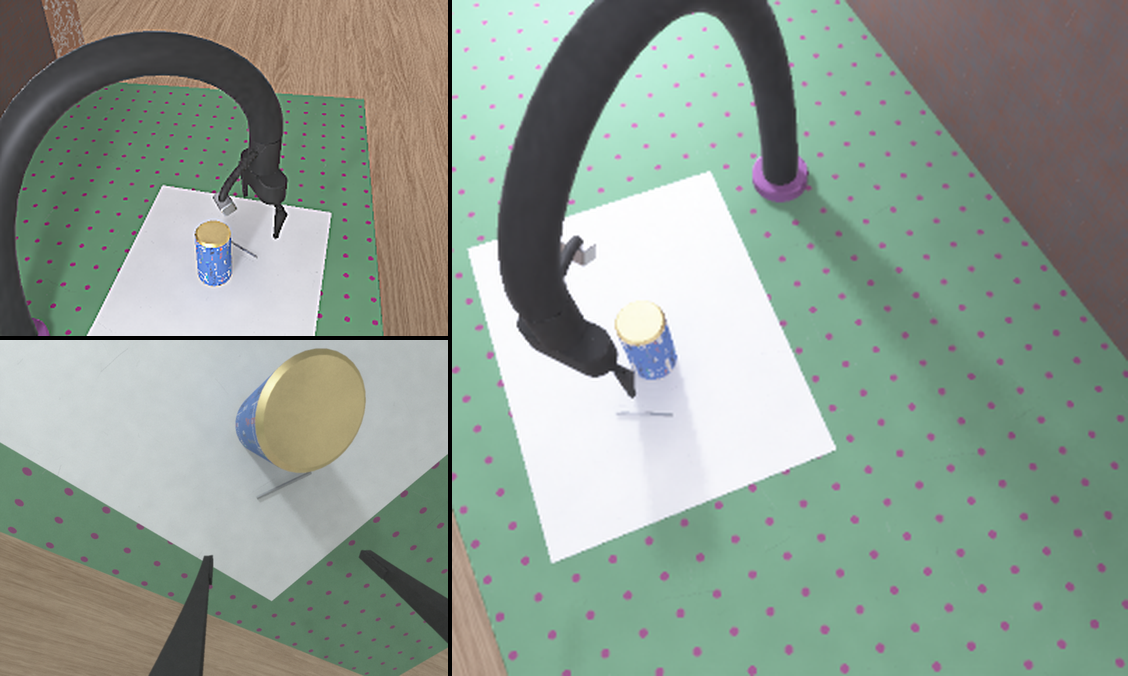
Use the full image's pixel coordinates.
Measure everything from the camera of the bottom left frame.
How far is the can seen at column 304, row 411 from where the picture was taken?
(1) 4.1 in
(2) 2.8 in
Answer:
1
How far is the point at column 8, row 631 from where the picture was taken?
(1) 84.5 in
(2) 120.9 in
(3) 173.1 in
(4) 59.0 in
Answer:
4
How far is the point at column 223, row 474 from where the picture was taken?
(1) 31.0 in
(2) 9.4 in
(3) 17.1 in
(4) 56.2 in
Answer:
2
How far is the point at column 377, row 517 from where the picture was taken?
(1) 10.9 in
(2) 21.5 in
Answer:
1
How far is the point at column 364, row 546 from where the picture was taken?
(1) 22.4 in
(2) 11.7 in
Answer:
2
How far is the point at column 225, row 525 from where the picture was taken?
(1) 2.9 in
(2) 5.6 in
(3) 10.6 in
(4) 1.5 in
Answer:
3
